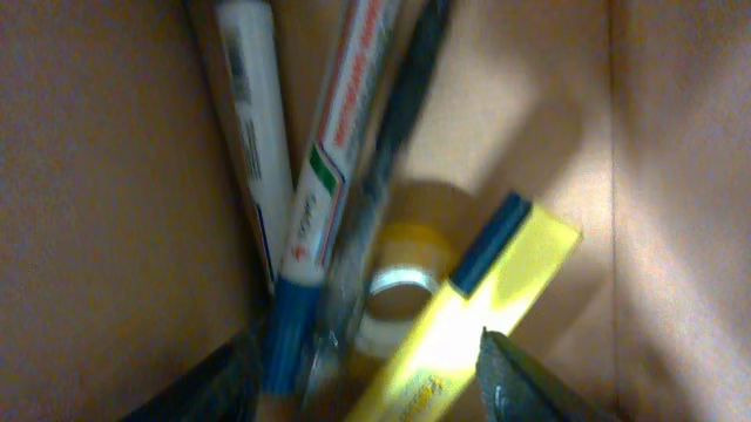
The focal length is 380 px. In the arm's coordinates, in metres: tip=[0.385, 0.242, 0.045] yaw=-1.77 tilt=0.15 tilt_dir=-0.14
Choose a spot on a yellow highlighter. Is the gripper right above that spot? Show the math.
Yellow highlighter: pixel (522, 246)
Where the gripper would land: (373, 284)
Gap right in the picture ≈ 0.043 m
Gap up in the picture ≈ 0.020 m
Picture right, in the arm's axes = (cos(yaw), sin(yaw)) = (cos(-1.77), sin(-1.77)) = (-0.198, -0.980)
Picture up, in the arm's axes = (-sin(yaw), cos(yaw)) = (0.980, -0.198)
Move = gap right × picture right + gap up × picture up = 0.043 × (-0.198, -0.980) + 0.020 × (0.980, -0.198) = (0.011, -0.046) m
New position = tip + move = (0.385, 0.242) + (0.011, -0.046) = (0.396, 0.196) m
Length of the move = √(0.011² + (-0.046)²) = 0.047 m
Lined up (within 0.02 m)? 0.047 ≥ 0.02, so no
